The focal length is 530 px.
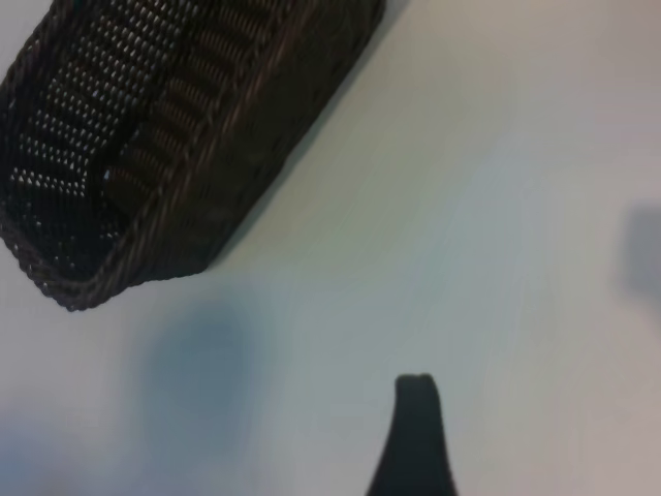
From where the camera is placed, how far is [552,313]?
0.293 m

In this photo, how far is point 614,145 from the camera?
31.1cm

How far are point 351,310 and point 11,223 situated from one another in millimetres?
250

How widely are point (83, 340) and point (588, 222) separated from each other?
39.3 cm

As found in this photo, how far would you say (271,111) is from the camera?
1.065 ft

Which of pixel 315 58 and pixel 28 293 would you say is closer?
pixel 315 58

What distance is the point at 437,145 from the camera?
362 mm

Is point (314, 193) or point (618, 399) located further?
point (314, 193)

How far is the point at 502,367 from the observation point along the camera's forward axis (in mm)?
294

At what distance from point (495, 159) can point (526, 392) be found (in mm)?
143

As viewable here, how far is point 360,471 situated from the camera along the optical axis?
306 millimetres

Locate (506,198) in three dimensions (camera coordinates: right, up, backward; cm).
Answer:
(10.6, 2.3, -32.8)

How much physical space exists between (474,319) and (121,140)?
13.35 inches

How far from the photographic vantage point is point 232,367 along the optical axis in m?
0.372

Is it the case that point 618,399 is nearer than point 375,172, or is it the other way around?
point 618,399

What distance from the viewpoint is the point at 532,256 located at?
30.9 cm

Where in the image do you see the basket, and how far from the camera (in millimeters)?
(165, 144), 445 millimeters

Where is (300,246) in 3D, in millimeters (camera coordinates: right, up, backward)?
(-25, -7, -384)
